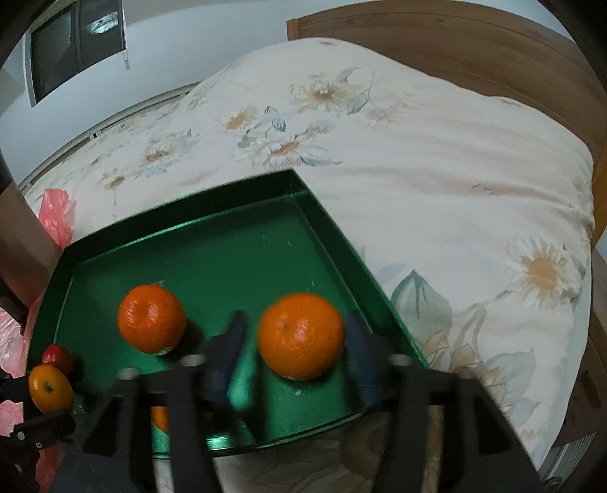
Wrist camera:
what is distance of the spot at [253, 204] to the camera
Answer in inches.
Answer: 9.4 in
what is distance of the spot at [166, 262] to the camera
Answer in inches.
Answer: 7.5 in
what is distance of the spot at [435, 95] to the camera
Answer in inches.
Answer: 12.4 in
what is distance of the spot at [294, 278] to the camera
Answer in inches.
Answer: 6.8 in
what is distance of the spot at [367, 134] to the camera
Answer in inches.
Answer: 12.4 in
